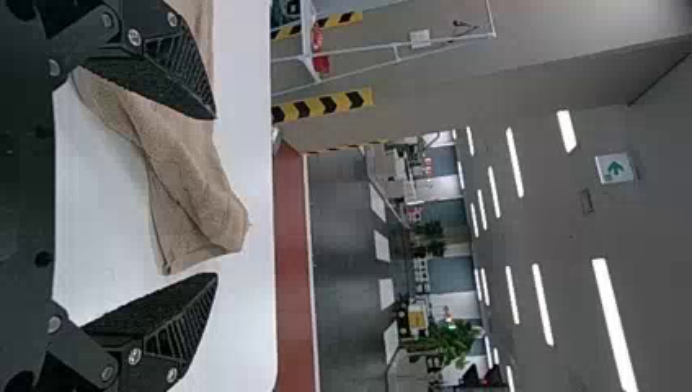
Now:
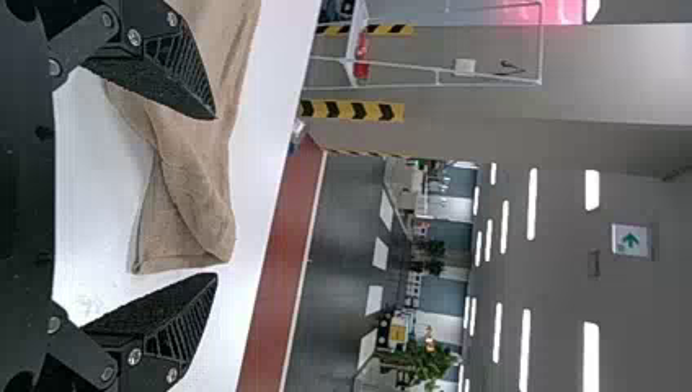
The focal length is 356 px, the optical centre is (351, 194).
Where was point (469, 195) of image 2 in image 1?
[453, 171]
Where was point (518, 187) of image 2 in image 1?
[497, 150]
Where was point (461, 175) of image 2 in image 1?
[440, 154]
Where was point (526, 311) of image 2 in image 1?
[534, 266]
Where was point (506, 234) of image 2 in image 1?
[498, 198]
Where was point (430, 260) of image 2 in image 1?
[430, 243]
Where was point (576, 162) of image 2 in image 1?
[546, 105]
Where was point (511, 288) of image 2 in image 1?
[515, 248]
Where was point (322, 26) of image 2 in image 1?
[274, 31]
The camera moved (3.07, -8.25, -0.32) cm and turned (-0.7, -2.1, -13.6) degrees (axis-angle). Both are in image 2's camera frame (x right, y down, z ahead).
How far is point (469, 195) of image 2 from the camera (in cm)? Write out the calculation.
In image 1: (453, 171)
Lens distortion: small
Corrected for the turn = (453, 171) rotated by (0.7, 2.1, 13.6) degrees = (470, 193)
Disparity in y = 193 − 195 = -2 px, too small to triangulate
Depth by eye ≈ 1411.7 cm
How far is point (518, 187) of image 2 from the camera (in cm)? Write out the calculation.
In image 1: (497, 150)
Lens distortion: small
Corrected for the turn = (497, 150) rotated by (0.7, 2.1, 13.6) degrees = (519, 183)
Disparity in y = 183 − 187 = -4 px, too small to triangulate
Depth by eye ≈ 763.5 cm
